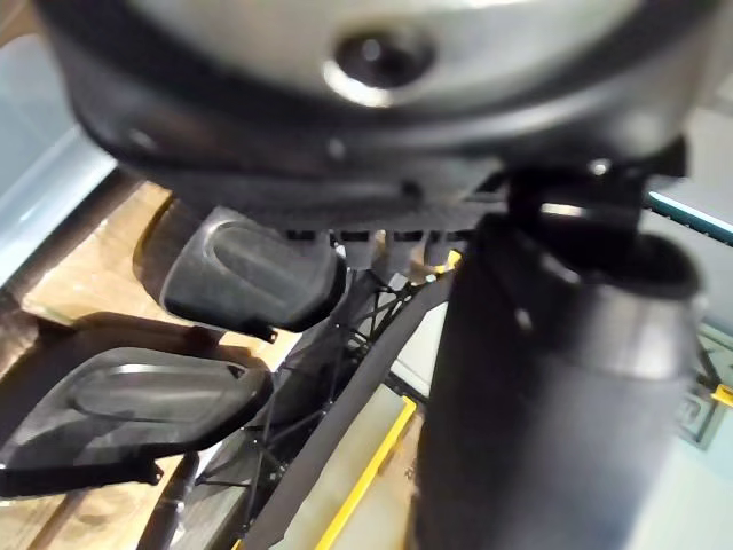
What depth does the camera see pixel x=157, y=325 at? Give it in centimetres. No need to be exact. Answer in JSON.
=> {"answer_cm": 33}
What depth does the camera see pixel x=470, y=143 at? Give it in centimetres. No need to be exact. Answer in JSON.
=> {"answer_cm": 4}
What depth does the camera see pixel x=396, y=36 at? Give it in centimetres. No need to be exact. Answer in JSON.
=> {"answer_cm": 4}
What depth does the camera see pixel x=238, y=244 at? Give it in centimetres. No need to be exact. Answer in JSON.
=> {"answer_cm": 34}
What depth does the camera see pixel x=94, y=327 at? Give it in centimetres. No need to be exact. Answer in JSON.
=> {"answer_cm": 28}
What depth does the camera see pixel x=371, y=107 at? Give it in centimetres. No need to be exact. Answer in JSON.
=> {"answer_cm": 4}
